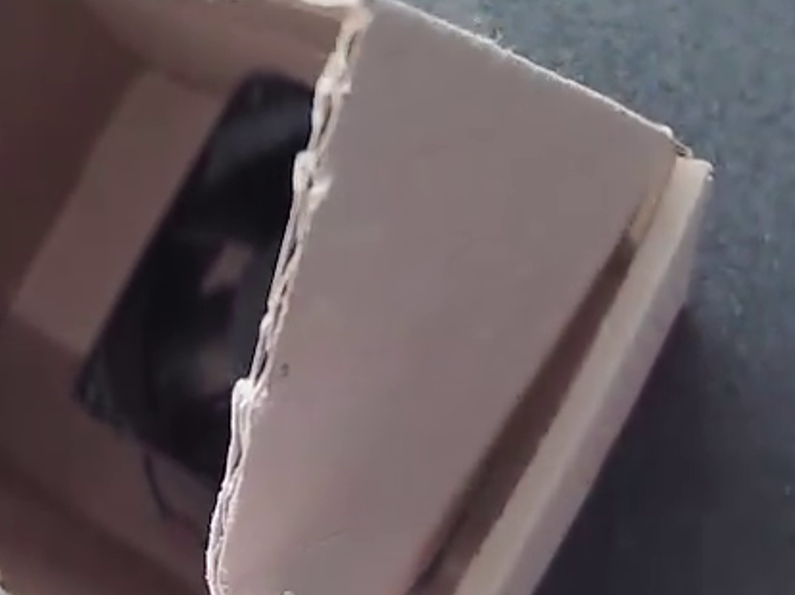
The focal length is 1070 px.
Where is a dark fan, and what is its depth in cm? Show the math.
Location: (194, 321)
Endpoints: (144, 448), (240, 83)
Span in the image = sqrt((240 - 144)**2 + (448 - 83)**2) = 377 px
Actual span ~ 9.4 cm
Depth = focal length * actual span / span in the image = 1070 * 9.4 / 377 = 26.7 cm
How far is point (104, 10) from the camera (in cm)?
25.1
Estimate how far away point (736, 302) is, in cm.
23.2
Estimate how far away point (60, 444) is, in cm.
28.7
